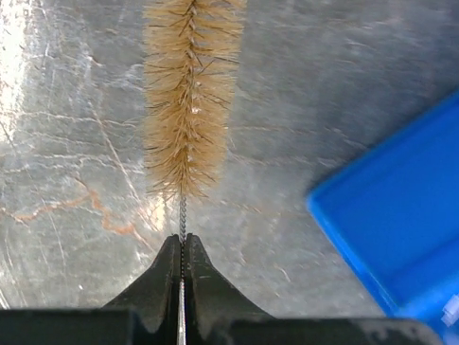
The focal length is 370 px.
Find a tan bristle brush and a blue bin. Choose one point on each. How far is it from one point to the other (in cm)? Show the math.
Tan bristle brush: pixel (195, 7), depth: about 14.2 cm
Blue bin: pixel (401, 211), depth: about 15.1 cm
Offset across the image: about 11.6 cm
Depth offset = 15.1 - 14.2 = 0.9 cm
Total distance = sqrt(offset across the image^2 + depth offset^2) = sqrt(11.6^2 + 0.9^2) = 11.6 cm
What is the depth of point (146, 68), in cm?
15.2
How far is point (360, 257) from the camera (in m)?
0.150
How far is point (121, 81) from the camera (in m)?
0.153
